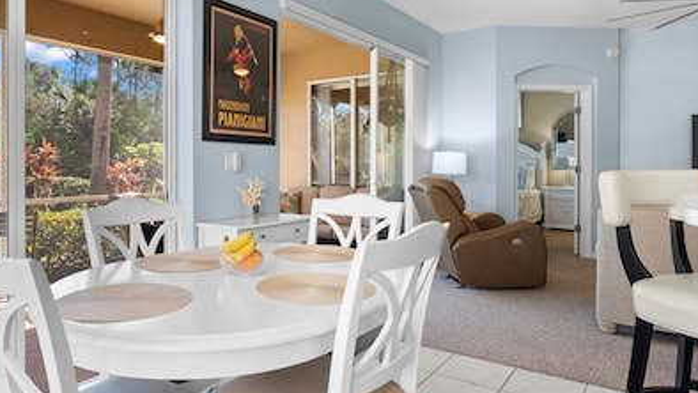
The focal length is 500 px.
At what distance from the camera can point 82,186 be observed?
2.45 metres

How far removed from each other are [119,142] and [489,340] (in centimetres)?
247

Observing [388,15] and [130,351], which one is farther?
[388,15]

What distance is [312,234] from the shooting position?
255 centimetres

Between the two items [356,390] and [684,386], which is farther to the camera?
[684,386]

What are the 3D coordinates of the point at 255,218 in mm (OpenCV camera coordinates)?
(-595, 136, 3148)

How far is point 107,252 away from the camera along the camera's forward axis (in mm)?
2828

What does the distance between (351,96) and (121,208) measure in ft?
17.2

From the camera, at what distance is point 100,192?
2537 mm

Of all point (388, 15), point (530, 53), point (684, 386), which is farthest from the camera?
point (530, 53)

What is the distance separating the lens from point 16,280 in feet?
2.86

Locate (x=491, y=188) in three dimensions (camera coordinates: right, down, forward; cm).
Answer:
(164, -11, 617)

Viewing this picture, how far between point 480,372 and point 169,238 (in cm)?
182

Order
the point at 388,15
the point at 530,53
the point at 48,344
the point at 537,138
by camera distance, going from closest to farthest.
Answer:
the point at 48,344, the point at 388,15, the point at 530,53, the point at 537,138

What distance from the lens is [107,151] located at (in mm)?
2548

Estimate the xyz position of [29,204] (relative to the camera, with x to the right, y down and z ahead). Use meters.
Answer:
(-1.51, 0.04, 2.23)

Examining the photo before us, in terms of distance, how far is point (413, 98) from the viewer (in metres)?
5.75

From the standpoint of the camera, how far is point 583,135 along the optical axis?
641 centimetres

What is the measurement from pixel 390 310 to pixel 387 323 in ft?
0.15

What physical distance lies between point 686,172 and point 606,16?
409 centimetres

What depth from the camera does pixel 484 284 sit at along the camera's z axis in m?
4.34

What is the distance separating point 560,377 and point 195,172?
7.27 ft

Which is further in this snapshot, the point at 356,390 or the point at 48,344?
the point at 356,390
